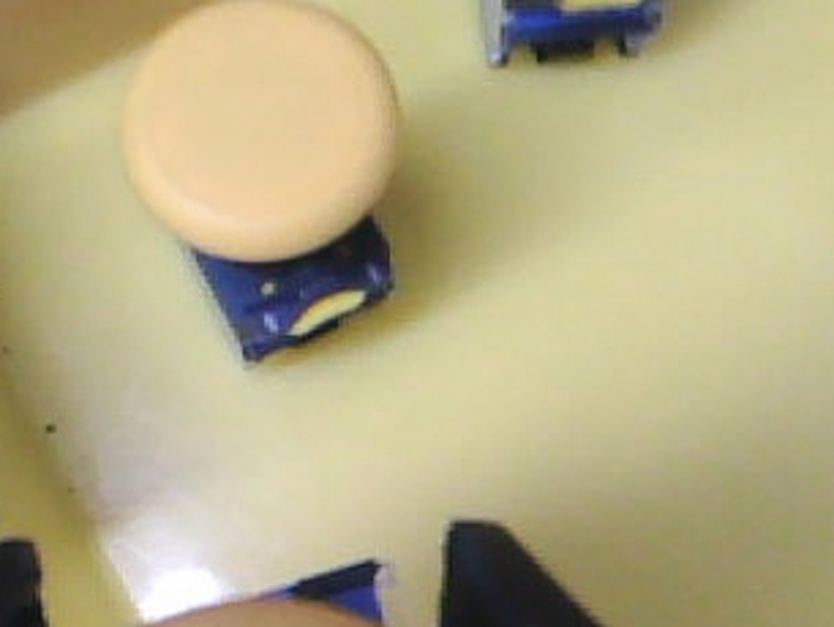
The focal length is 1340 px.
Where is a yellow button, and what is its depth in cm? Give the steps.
Position in the image: (257, 113)
Edges: (124, 129), (396, 129)
Size in pixels = 396 − 124 = 272 px
True size ≈ 3.7 cm
Distance from the camera = focal length × true size / size in pixels = 1340 × 3.7 / 272 = 18.2 cm
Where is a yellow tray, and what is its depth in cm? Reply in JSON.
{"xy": [748, 328], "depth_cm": 24.5}
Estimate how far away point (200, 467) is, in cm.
24.4
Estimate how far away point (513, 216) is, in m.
0.254
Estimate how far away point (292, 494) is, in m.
0.242
